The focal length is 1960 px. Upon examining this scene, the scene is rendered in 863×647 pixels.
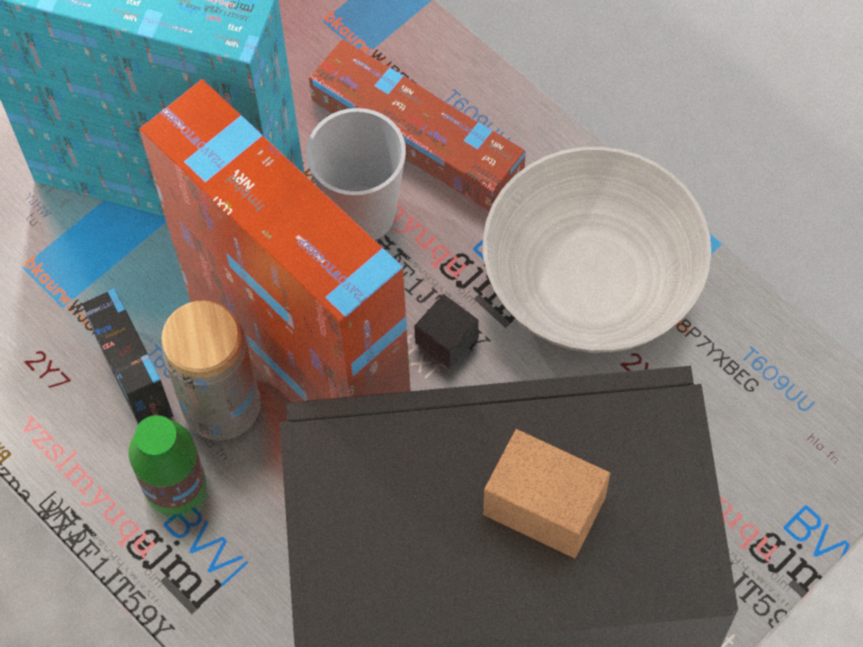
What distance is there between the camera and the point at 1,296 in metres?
1.56

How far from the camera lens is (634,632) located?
49.80 inches

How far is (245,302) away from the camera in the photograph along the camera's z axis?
1.41 metres

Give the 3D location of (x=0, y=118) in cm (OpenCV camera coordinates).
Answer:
(-36.0, -17.1, 163.2)

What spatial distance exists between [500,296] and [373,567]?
0.992 feet

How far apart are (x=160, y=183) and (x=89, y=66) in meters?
0.10

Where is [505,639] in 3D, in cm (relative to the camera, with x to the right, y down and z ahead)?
(4.7, 20.2, 125.1)

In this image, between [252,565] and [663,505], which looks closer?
[663,505]

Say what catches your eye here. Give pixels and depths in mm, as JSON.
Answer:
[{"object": "jar", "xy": [210, 370], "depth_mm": 1389}, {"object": "bottle", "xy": [167, 465], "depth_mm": 1413}]

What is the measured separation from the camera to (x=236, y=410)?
4.801 ft

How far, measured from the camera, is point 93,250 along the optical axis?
1580 millimetres

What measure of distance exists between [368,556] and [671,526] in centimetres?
19.8

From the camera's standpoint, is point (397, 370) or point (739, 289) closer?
point (397, 370)

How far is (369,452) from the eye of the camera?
4.263 feet

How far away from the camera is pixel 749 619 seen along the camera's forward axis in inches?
56.94

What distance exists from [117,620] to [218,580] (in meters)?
0.69

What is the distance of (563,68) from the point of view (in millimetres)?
2269

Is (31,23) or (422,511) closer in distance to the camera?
(422,511)
